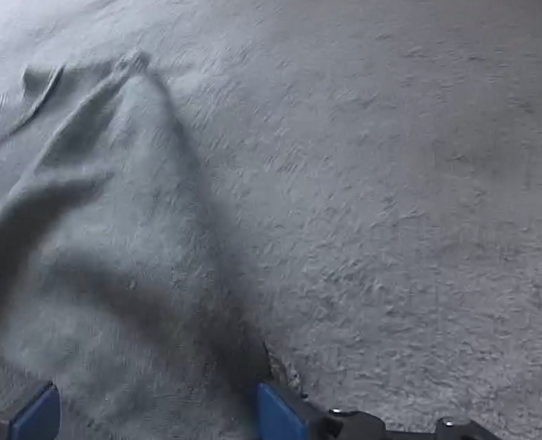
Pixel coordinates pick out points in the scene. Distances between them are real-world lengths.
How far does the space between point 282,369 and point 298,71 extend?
0.16m

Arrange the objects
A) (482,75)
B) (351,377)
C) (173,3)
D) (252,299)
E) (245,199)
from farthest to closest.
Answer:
1. (173,3)
2. (482,75)
3. (245,199)
4. (252,299)
5. (351,377)

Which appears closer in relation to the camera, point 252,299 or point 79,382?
point 79,382

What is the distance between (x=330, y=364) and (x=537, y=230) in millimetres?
96

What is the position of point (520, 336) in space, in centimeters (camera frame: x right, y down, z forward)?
(8.4, 3.5, 15.3)

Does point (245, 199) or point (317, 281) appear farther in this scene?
point (245, 199)

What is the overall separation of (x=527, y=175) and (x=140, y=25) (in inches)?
10.56

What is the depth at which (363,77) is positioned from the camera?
0.25 m

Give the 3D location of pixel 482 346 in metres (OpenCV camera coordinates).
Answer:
(0.070, 0.038, 0.153)

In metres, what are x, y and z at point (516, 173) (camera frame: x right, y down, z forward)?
(0.103, -0.021, 0.198)

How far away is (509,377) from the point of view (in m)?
0.14

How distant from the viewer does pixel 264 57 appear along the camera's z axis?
0.28 meters

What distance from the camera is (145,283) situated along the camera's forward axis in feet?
0.56

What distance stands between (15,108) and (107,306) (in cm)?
17.8

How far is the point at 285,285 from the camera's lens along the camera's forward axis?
0.18 metres

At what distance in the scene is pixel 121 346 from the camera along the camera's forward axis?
0.16 metres

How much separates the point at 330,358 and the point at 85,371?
0.08m

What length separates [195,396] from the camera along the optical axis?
0.15 m

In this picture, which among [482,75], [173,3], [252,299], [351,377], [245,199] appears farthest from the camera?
[173,3]

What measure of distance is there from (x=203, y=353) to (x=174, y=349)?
0.01m

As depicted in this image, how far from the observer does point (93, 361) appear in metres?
0.16

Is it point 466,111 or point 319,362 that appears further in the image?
point 466,111

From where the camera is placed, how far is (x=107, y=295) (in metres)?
0.18
